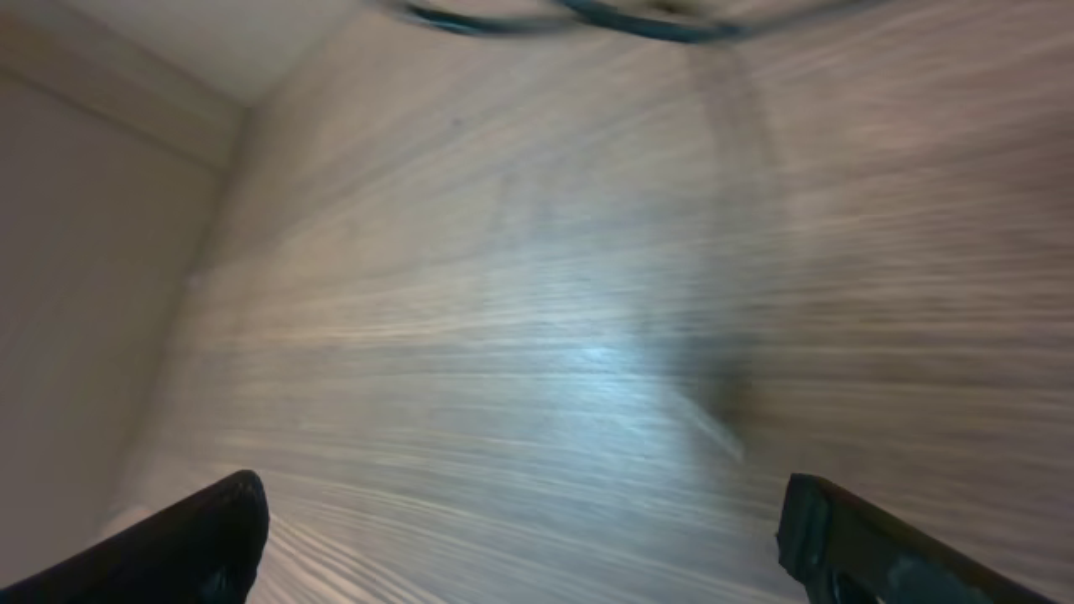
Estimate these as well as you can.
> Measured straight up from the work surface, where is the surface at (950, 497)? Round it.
0 cm
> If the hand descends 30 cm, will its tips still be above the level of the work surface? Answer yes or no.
No
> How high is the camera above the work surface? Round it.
18 cm
